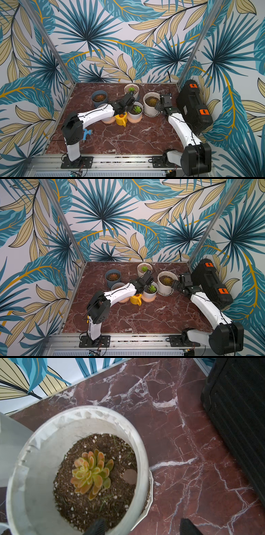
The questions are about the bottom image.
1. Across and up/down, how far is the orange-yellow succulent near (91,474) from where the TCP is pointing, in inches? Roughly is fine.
3 in to the left; 0 in up
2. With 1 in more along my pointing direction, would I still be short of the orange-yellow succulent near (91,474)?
yes
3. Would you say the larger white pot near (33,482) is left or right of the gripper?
left
